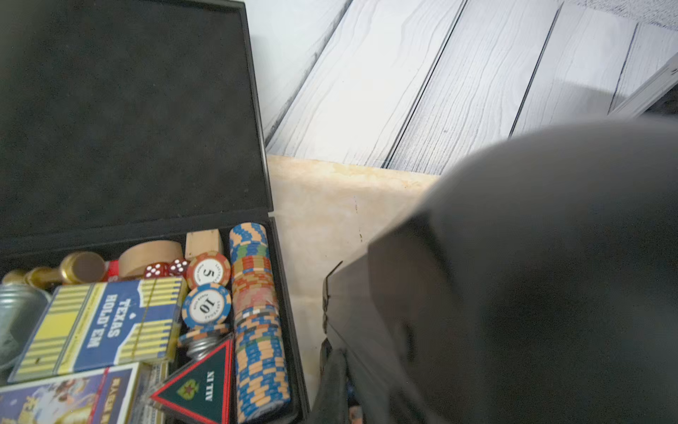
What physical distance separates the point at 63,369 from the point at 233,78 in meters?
0.269

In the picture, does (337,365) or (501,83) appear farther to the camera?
(501,83)

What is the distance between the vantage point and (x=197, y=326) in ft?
0.671

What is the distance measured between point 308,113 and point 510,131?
0.352m

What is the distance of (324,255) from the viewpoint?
299mm

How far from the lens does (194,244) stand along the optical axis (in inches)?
9.30

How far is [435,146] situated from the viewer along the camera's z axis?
0.431m

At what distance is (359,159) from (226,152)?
23.1cm

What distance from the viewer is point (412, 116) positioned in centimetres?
39.4

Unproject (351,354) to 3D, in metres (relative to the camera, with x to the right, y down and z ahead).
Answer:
(0.002, 0.037, 0.069)

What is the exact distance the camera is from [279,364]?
0.629 ft

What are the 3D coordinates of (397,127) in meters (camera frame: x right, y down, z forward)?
(0.088, -0.147, 0.402)

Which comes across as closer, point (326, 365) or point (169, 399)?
point (326, 365)

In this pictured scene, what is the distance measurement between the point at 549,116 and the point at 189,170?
1.794 ft

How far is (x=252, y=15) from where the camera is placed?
0.970 feet

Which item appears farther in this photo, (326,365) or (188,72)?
(188,72)

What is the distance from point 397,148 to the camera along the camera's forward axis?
1.394 ft

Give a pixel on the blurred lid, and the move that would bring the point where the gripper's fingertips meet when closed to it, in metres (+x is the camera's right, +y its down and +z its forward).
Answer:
(134,113), offset (-0.207, -0.149, 0.138)
